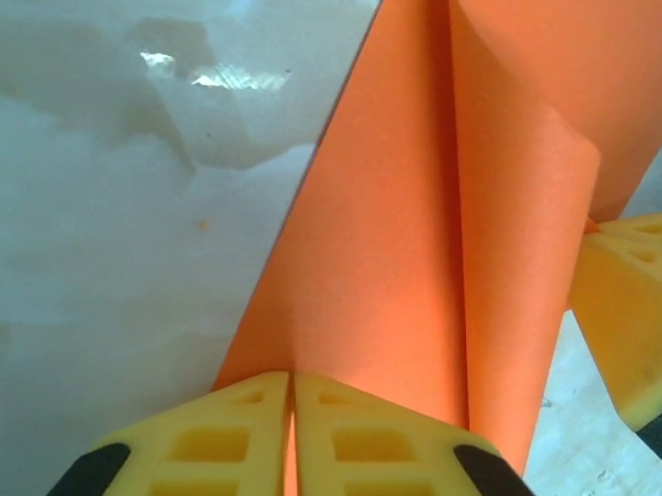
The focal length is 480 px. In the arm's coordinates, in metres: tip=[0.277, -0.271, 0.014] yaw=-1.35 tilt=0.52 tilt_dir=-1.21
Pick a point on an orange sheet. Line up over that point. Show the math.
Orange sheet: pixel (516, 89)
Going straight down, the gripper lands at: (289, 392)
Gap right in the image: about 0.030 m
Gap up in the image: about 0.059 m
Image right, in the arm's axes = (cos(yaw), sin(yaw)) = (cos(-1.35), sin(-1.35)) = (0.219, -0.976)
Image up, in the arm's axes = (-sin(yaw), cos(yaw)) = (0.976, 0.219)
Move = gap right * image right + gap up * image up = 0.030 * (0.219, -0.976) + 0.059 * (0.976, 0.219) = (0.064, -0.016) m
New position = tip + move = (0.277, -0.271) + (0.064, -0.016) = (0.341, -0.287) m
Length of the move = sqrt(0.064^2 + (-0.016)^2) = 0.066 m
Already lined up (within 0.02 m)? 0.066 >= 0.02, so no
